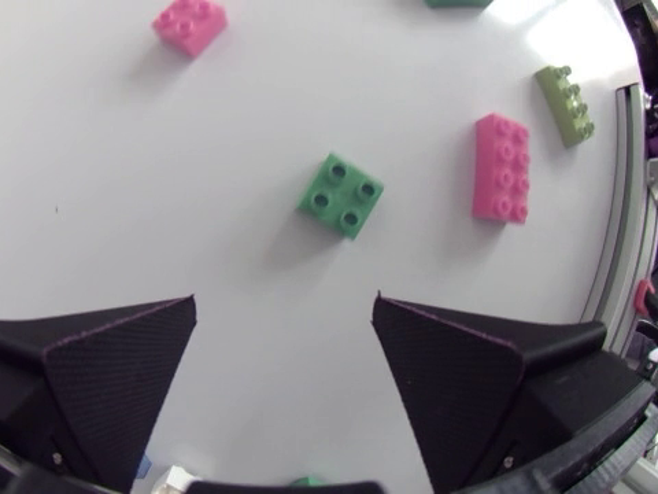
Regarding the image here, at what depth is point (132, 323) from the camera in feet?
0.220

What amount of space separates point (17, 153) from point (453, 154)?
0.291 meters

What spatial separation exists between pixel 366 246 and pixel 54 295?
199 mm

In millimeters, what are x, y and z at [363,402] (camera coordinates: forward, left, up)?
(179, -25, -98)

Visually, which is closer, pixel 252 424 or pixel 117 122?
pixel 117 122

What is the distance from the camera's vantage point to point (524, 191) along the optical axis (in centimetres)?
15.7

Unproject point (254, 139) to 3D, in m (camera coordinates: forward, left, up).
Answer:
(0.153, 0.038, 0.056)

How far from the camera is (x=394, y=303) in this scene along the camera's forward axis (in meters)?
0.103

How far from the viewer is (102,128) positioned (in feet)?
0.448

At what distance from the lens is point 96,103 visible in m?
0.134

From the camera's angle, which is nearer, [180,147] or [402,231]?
[180,147]

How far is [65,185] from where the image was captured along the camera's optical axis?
136 mm

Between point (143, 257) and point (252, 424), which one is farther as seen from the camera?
point (252, 424)

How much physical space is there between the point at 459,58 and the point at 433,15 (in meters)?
0.035

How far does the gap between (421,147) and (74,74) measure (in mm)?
226

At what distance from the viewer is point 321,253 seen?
16.4 cm

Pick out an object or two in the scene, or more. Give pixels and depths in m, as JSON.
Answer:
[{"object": "small green brick", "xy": [343, 195], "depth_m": 0.144}]

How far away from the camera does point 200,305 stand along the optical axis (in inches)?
6.19
